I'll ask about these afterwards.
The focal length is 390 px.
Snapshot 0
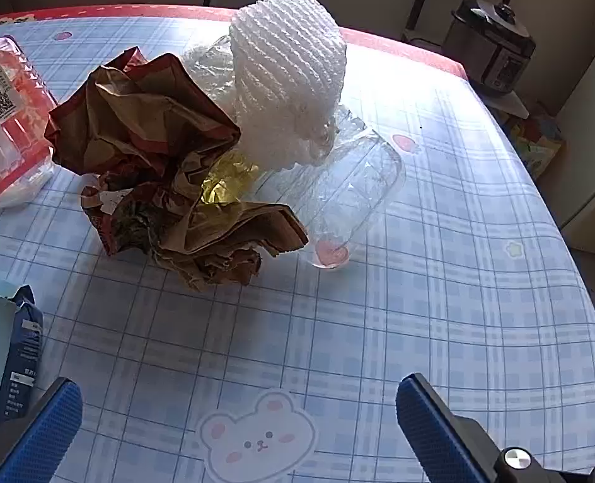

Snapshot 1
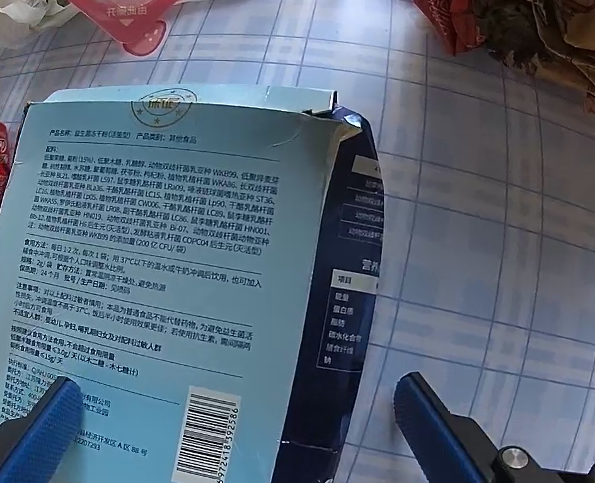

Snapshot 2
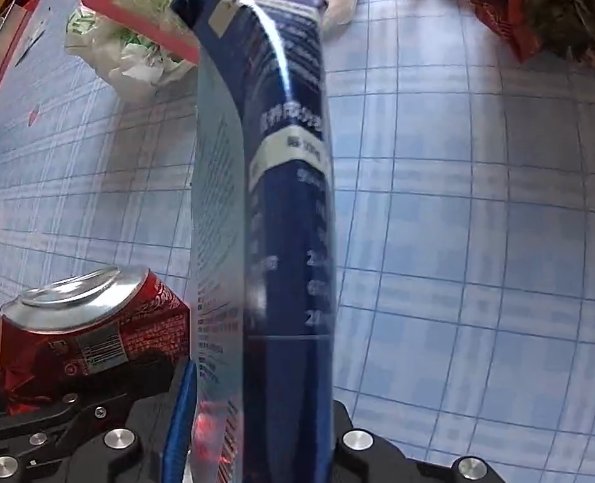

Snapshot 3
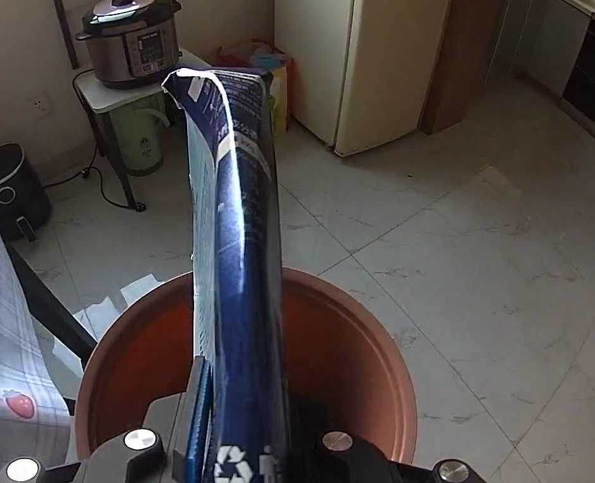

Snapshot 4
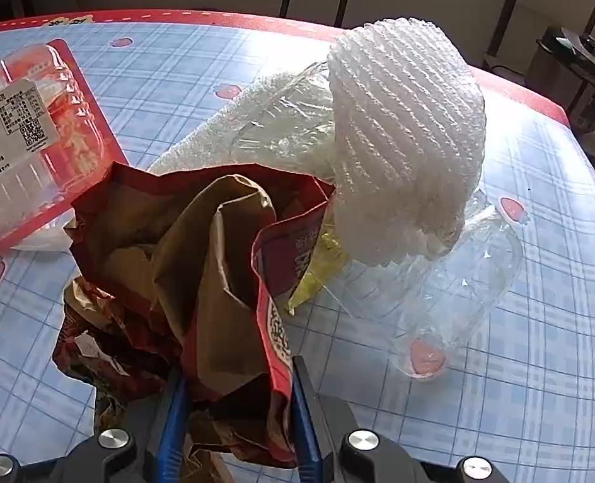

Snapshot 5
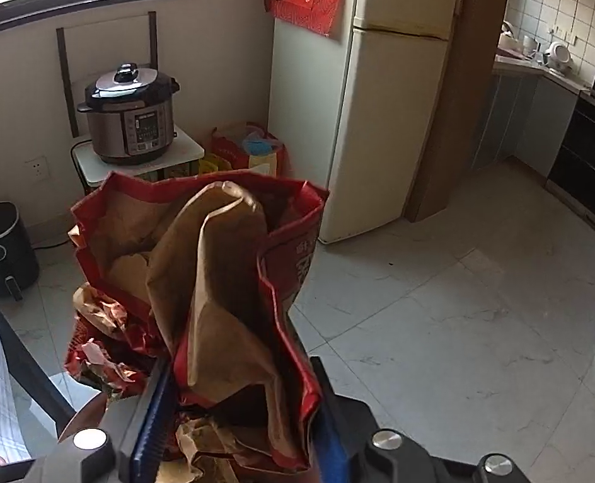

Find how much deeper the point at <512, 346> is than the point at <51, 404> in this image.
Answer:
59.1 cm
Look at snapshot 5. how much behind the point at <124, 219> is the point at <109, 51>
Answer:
104.5 cm
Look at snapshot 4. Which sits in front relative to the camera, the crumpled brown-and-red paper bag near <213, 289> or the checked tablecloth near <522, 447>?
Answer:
The crumpled brown-and-red paper bag
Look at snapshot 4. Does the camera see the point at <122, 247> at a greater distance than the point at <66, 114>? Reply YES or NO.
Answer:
NO
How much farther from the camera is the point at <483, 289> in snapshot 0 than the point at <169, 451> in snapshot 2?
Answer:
22.2 cm
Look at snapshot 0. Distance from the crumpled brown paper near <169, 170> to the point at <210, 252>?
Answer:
5.5 cm
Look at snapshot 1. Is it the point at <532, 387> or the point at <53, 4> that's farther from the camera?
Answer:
The point at <53, 4>
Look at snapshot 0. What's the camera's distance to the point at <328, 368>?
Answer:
23.9 cm
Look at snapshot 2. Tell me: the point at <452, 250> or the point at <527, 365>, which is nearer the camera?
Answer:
The point at <527, 365>
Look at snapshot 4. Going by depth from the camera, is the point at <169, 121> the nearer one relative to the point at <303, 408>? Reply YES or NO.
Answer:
NO
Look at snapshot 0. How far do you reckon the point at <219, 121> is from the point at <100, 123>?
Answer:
7.2 cm
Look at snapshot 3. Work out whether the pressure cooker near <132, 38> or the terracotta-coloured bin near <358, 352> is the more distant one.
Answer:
The pressure cooker
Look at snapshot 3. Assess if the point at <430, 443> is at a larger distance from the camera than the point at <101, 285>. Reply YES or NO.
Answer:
NO
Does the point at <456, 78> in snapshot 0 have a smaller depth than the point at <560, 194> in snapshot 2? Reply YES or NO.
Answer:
NO
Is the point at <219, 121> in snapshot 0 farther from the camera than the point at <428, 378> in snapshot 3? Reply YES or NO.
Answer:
NO
